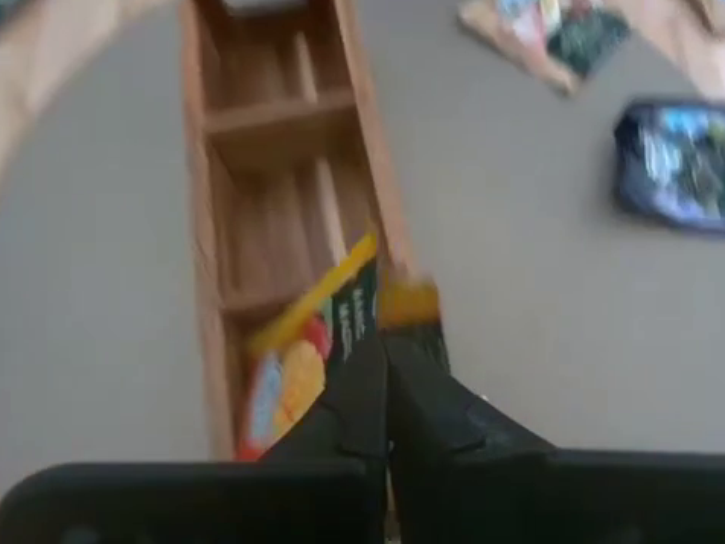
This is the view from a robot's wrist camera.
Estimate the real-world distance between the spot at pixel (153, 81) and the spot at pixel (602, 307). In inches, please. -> 10.1 inches.
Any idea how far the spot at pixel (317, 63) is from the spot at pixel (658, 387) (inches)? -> 8.6 inches.
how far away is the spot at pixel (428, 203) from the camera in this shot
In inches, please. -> 9.4 inches.
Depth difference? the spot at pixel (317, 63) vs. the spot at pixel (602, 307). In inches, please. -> 1.4 inches.
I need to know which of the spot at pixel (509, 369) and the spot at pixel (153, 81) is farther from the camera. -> The spot at pixel (153, 81).
